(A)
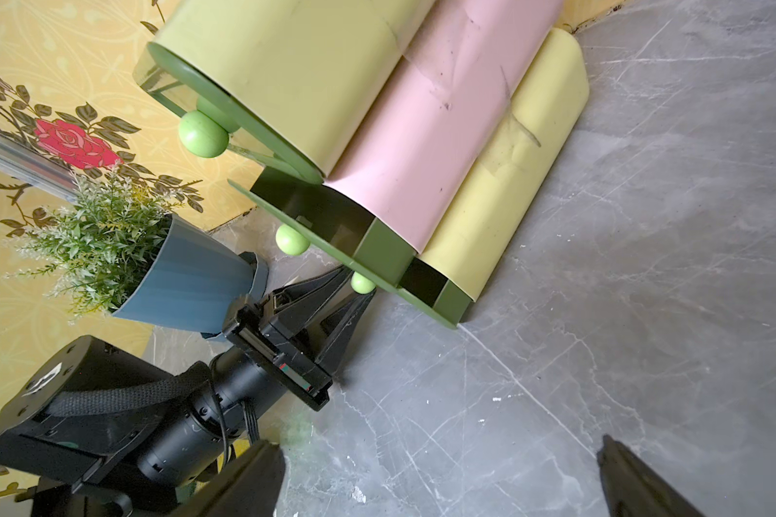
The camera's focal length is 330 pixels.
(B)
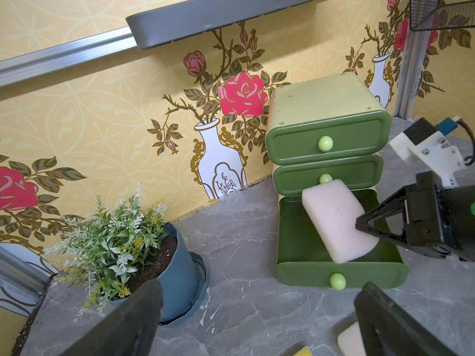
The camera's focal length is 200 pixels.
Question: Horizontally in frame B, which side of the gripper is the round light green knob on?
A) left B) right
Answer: B

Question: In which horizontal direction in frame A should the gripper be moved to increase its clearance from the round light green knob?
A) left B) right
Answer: B

